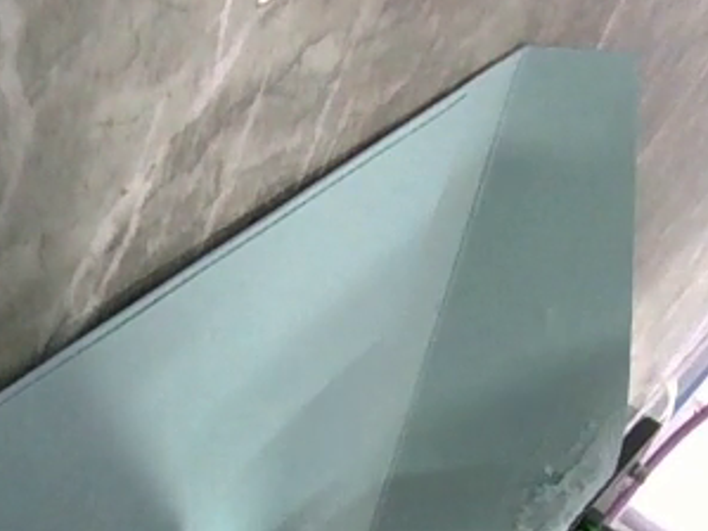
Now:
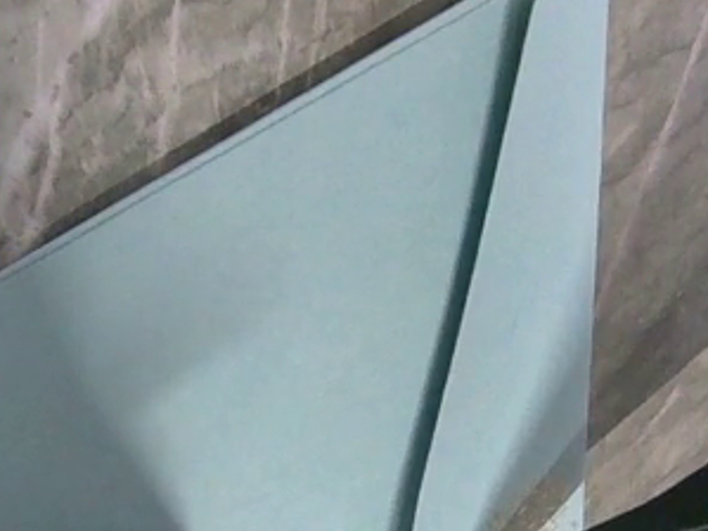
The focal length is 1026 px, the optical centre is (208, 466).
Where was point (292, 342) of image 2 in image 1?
[241, 411]
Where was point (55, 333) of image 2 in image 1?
[85, 411]
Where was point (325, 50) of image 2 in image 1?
[340, 146]
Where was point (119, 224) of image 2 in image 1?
[164, 303]
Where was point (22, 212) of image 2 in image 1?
[88, 289]
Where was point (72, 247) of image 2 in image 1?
[124, 327]
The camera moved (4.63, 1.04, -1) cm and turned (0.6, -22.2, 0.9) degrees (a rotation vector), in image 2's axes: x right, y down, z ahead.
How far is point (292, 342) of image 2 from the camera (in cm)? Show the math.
Match in image 1: (241, 411)
Lens distortion: small
With the camera's turn undone = (241, 411) rotated by (-0.6, 22.2, -0.9) degrees = (665, 413)
Shift in x = 665 - 292 = 373 px
Pixels from centre = 665 - 208 = 457 px
Depth = (focal length * move right - pixels from centre * move ahead) / shift = (1026 * 4.63 - 457 * (-1)) / 373 = (4750.38 - (-457)) / 373 = 5207.38 / 373 = 14.0 cm
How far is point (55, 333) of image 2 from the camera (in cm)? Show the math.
Match in image 1: (85, 411)
Lens distortion: small
With the camera's turn undone = (85, 411) rotated by (-0.6, 22.2, -0.9) degrees = (489, 419)
Shift in x = 489 - 55 = 434 px
Pixels from centre = 489 - 208 = 281 px
Depth = (focal length * move right - pixels from centre * move ahead) / shift = (1026 * 4.63 - 281 * (-1)) / 434 = (4750.38 - (-281)) / 434 = 5031.38 / 434 = 11.6 cm
